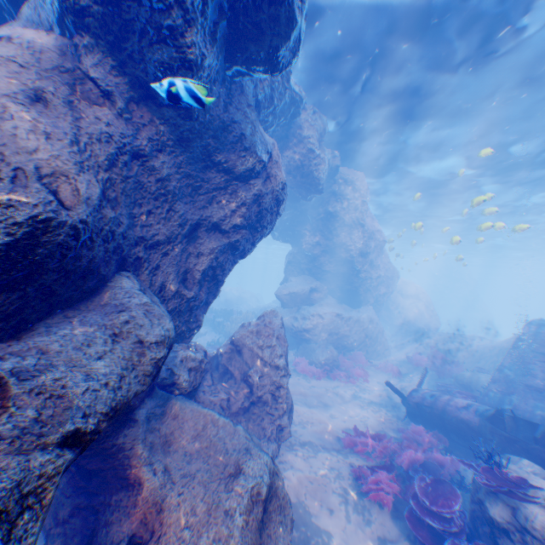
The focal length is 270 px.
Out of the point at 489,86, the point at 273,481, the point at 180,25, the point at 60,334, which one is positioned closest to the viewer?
the point at 60,334

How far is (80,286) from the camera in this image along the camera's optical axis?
3857 millimetres

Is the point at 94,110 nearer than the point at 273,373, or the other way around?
the point at 94,110

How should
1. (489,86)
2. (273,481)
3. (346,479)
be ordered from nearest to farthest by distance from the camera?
(273,481) < (346,479) < (489,86)

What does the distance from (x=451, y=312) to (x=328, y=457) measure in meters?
50.1

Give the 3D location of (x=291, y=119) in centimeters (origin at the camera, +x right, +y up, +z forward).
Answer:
(80, 640, 1141)

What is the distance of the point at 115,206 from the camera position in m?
4.36

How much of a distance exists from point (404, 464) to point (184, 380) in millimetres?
7127

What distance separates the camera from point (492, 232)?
30734 millimetres

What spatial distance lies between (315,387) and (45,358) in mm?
12604

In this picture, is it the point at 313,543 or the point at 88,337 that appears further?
the point at 313,543

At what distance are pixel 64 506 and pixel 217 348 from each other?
5.21 m

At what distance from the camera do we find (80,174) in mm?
3604

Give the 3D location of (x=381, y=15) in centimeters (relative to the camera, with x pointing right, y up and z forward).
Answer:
(329, 772, 820)

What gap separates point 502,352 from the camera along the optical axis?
1457cm

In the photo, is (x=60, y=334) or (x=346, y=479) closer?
(x=60, y=334)

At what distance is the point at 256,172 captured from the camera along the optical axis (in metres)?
7.20

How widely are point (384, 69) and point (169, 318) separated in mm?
11561

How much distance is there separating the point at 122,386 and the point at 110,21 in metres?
5.45

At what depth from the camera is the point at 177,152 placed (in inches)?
226

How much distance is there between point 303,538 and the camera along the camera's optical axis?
594 cm

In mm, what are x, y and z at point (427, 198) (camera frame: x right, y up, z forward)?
(12717, 6061, 22422)

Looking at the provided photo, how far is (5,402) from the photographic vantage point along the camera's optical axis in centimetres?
227
